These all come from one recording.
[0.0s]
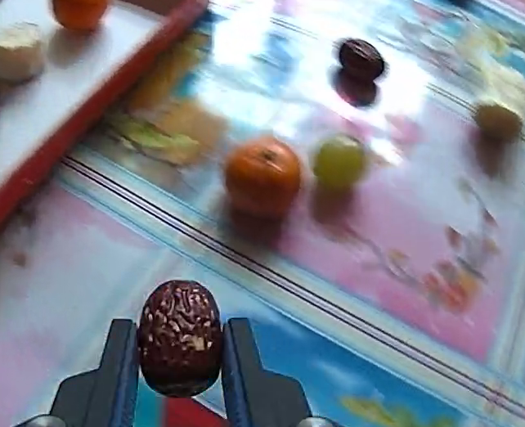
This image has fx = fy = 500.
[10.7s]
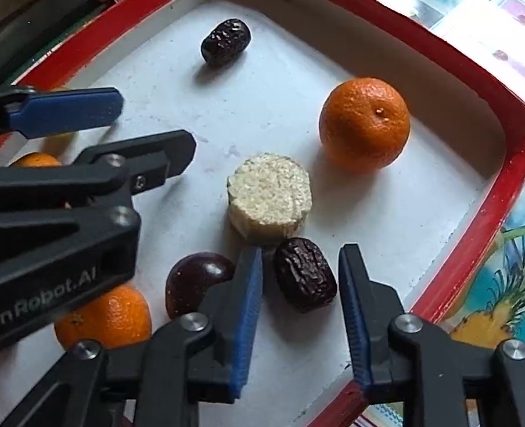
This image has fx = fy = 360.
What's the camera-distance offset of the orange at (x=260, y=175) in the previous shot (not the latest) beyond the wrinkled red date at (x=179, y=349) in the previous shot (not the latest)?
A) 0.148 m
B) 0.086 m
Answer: B
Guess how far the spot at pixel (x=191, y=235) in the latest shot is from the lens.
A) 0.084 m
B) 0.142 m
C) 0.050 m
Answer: B
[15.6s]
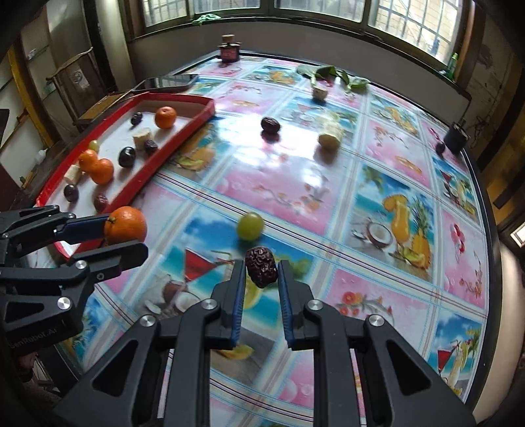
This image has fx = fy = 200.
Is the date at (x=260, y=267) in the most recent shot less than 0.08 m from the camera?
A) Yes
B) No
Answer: B
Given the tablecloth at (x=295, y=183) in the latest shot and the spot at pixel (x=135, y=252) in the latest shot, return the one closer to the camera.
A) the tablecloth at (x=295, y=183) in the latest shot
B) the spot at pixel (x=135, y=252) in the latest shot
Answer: B
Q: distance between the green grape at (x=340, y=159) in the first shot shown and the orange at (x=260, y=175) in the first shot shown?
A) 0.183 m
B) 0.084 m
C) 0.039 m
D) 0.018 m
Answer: C
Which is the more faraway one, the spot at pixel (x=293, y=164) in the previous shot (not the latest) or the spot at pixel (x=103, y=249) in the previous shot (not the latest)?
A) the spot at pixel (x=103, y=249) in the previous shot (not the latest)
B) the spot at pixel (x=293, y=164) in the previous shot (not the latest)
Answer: B
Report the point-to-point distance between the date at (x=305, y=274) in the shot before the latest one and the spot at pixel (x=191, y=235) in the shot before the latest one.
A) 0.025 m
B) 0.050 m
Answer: B
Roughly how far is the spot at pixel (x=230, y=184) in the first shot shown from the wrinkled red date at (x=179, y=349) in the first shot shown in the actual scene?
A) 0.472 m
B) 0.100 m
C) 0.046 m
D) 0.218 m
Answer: B
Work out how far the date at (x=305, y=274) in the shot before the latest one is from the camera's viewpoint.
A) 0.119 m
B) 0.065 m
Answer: A
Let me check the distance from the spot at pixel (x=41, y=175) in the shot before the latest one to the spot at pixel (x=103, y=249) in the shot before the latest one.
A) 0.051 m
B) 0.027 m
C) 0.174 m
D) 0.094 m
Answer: B
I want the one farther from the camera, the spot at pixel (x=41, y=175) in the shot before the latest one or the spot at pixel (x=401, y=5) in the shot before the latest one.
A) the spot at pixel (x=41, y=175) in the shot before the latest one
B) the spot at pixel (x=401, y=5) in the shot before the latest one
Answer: B
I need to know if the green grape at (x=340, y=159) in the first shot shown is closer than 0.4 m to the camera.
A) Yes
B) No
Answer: A
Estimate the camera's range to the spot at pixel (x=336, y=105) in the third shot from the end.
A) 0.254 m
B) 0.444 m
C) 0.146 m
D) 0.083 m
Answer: A
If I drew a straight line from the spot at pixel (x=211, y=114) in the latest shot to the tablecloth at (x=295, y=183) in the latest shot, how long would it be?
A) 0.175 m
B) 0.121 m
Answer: A
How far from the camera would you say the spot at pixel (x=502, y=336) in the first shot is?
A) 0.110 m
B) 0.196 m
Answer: B
